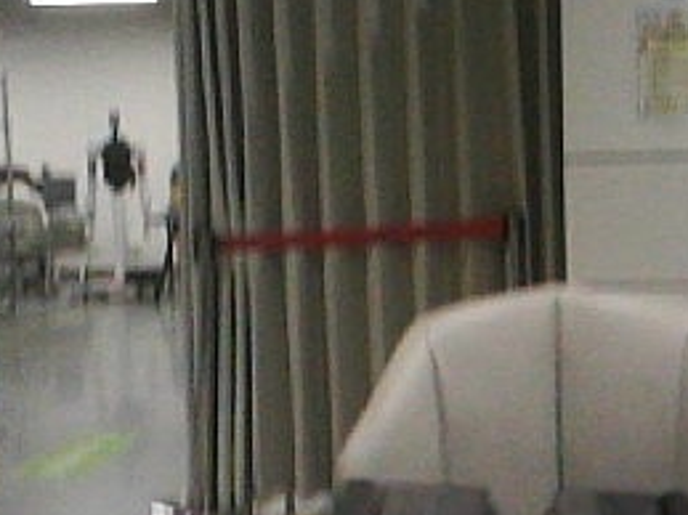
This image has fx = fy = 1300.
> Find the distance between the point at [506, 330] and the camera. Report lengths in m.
1.365 meters.
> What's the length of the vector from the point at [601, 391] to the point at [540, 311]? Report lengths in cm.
11.0 centimeters.
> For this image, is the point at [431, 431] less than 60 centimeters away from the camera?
Nope.
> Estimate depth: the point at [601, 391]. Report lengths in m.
1.339 meters.
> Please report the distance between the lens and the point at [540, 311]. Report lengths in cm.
138.5 centimeters.
